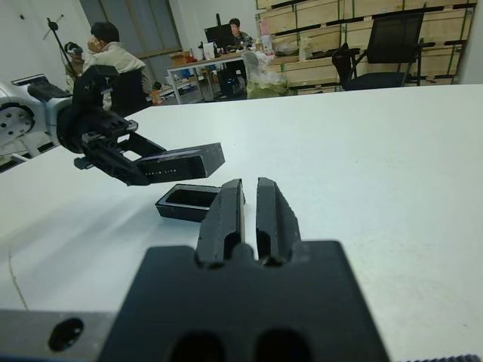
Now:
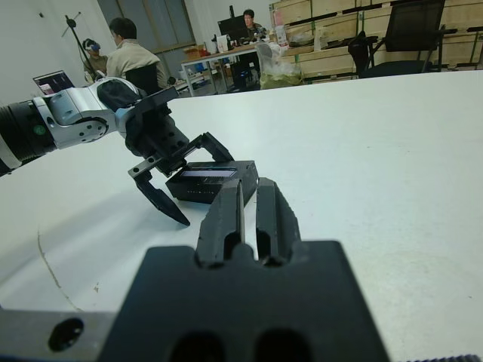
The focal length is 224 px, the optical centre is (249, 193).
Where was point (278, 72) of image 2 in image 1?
[264, 80]
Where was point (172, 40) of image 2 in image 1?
[158, 45]
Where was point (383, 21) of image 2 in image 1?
[364, 34]
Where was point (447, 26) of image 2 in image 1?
[426, 40]
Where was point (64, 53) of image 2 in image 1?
[45, 56]
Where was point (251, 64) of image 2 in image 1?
[238, 71]
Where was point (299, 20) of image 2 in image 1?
[284, 31]
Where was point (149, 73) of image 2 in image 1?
[134, 78]
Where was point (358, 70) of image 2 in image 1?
[342, 80]
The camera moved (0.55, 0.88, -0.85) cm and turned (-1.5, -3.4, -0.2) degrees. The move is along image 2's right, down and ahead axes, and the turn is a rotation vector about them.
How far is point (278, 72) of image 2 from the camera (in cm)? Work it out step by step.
Same point in image 1: (264, 80)
Lens distortion: small
Without the rotation = (264, 80) rotated by (1.5, 3.4, 0.2) degrees = (278, 72)
Parallax in x = 278 - 278 = 0 px, too small to triangulate
Estimated depth ≈ 254.0 cm
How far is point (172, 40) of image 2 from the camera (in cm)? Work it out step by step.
Same point in image 1: (158, 45)
Lens distortion: small
Without the rotation = (158, 45) rotated by (1.5, 3.4, 0.2) degrees = (172, 40)
Parallax in x = 172 - 172 = 0 px, too small to triangulate
Estimated depth ≈ 445.6 cm
